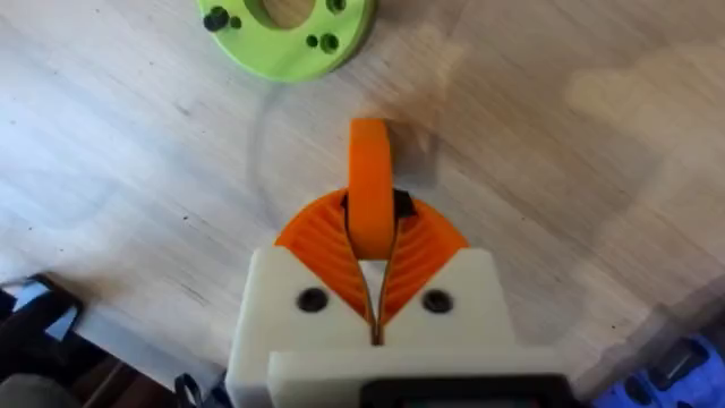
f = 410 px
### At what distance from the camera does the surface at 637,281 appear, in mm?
It's roughly 252 mm from the lens.

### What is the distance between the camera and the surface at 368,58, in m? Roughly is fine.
0.22 m or so.

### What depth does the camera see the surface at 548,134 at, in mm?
227 mm.

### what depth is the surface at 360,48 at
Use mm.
224 mm from the camera.

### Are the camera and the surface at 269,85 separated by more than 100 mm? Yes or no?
Yes.

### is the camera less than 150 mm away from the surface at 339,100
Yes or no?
No.

